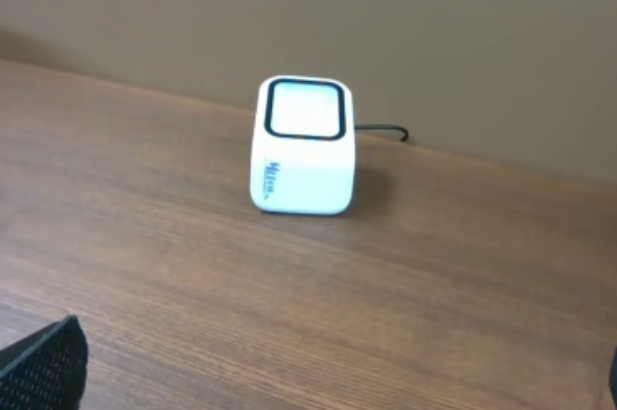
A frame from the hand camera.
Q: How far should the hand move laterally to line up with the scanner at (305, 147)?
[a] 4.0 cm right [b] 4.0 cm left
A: b
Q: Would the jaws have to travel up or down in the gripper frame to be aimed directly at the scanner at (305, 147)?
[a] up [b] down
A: b
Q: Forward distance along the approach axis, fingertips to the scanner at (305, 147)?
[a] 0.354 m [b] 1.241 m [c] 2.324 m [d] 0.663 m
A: a
